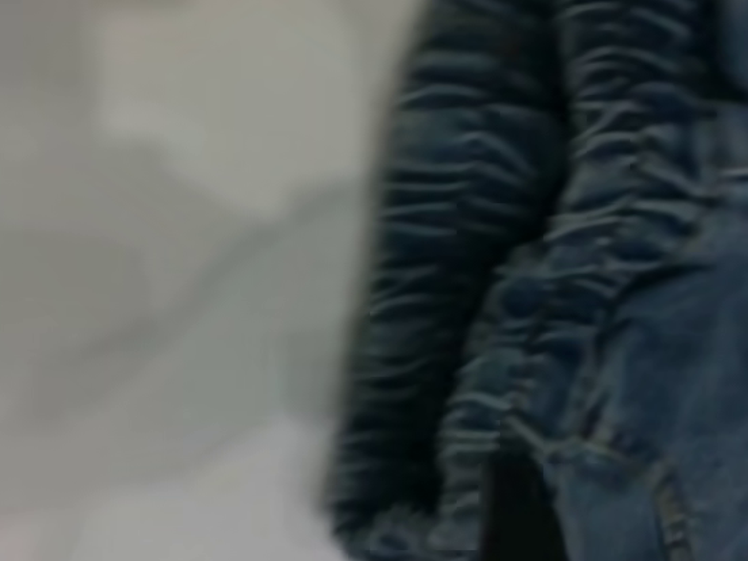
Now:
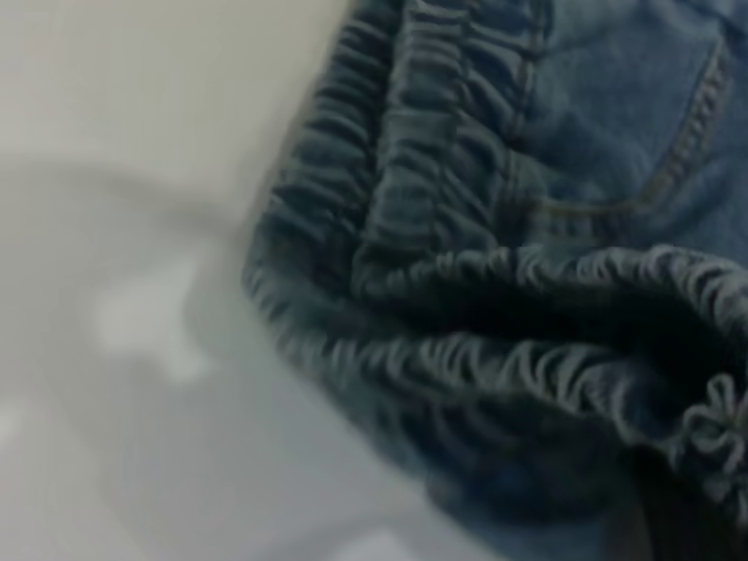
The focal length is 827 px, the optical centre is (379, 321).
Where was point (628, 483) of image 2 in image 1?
on the gripper
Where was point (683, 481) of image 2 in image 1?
on the gripper
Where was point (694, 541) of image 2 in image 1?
on the gripper
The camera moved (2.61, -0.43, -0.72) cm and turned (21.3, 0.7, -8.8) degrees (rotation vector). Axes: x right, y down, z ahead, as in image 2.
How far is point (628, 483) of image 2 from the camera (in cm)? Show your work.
In image 1: it moves with the camera, so can't triangulate
Depth by eye ≈ 11.8 cm
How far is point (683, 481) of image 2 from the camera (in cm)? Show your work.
In image 1: it moves with the camera, so can't triangulate
Depth by eye ≈ 11.4 cm
